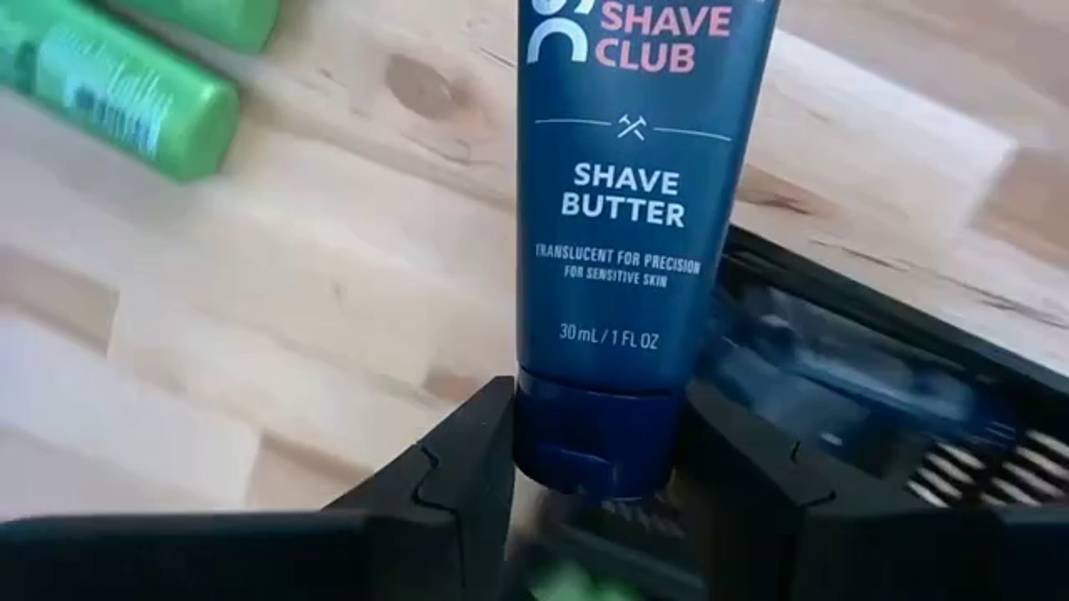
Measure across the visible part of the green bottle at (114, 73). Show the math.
Real size ≈ 3.6 cm
Edge pixels: (84, 129), (137, 32)
Apparent size = √((137 - 84)² + (129 - 32)²) = 111 px
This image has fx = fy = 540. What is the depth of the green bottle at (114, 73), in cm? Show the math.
Depth = focal length × real size / apparent size = 540 × 3.6 / 111 = 17.5 cm
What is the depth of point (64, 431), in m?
0.234
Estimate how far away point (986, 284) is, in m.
0.206
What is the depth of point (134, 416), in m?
0.231
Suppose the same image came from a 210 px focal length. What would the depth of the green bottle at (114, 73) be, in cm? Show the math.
Depth = focal length × real size / apparent size = 210 × 3.6 / 111 = 6.8 cm
